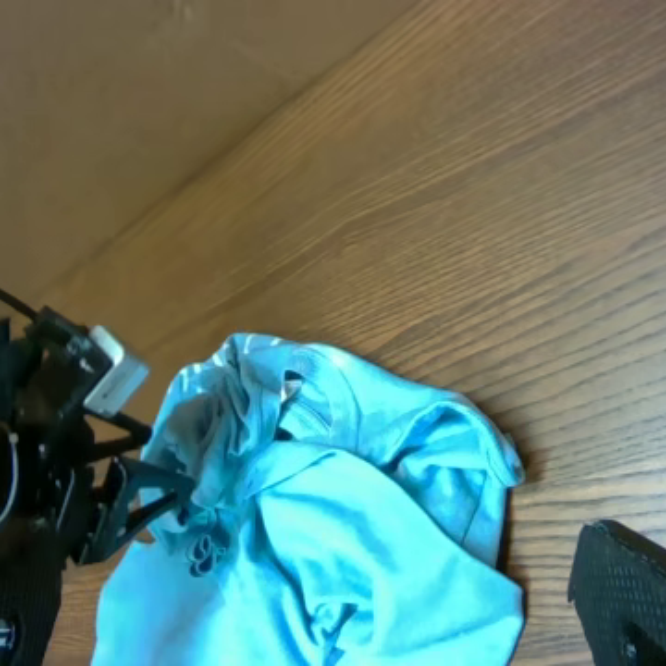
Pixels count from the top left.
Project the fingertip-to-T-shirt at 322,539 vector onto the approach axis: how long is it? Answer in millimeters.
225

